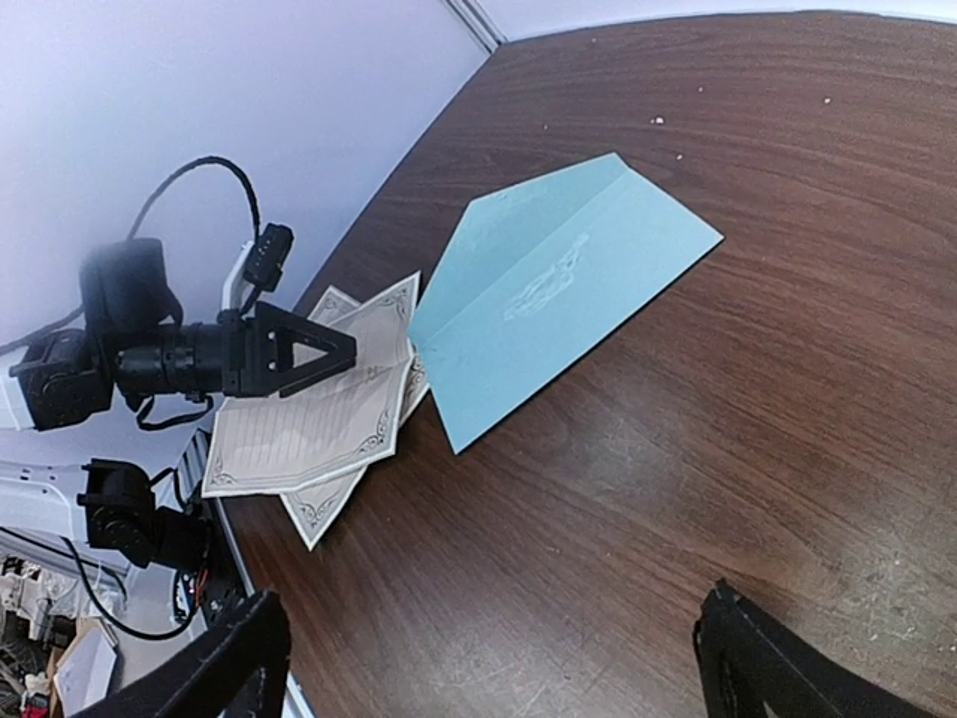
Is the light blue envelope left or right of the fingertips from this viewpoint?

right

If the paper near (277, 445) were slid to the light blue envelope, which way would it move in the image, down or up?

up

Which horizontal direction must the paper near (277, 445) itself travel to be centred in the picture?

right

